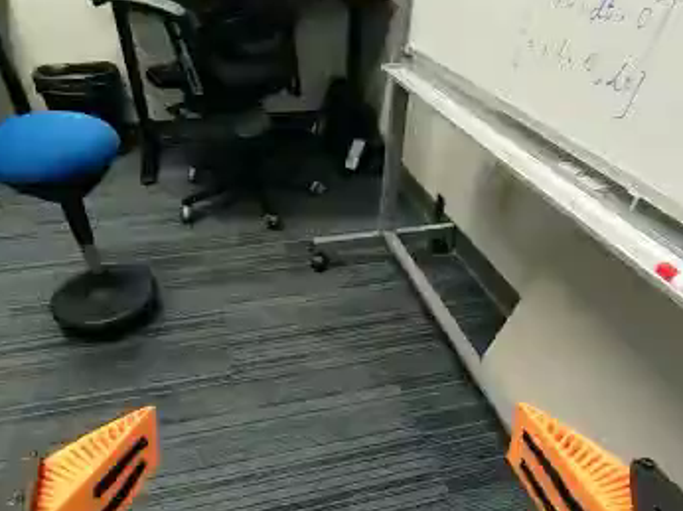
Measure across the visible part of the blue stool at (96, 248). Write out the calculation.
Physical size ≈ 60.9 cm
Endpoints: (29, 115), (135, 324)
Apparent size = √((135 − 29)² + (324 − 115)²) = 234 px
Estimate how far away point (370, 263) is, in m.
1.773
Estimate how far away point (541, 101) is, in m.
0.820
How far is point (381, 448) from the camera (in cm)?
117.1
